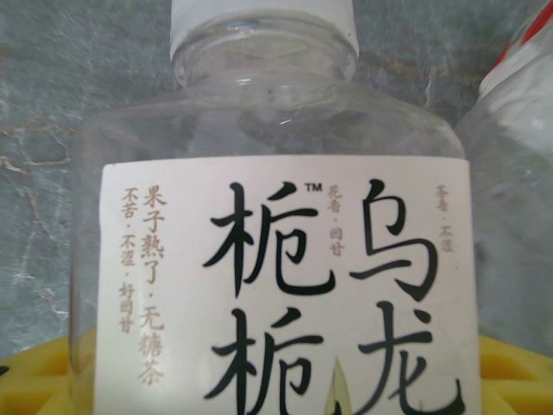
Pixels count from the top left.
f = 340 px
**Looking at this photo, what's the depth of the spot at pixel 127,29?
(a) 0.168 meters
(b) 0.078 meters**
a

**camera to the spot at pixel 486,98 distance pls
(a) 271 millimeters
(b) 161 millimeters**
b

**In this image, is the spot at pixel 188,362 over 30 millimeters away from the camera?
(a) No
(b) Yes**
b

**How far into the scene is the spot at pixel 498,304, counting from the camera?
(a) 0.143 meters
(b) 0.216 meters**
a

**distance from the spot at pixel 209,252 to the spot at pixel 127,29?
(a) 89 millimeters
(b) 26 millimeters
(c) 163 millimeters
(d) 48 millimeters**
c

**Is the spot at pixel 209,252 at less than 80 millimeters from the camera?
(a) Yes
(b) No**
a

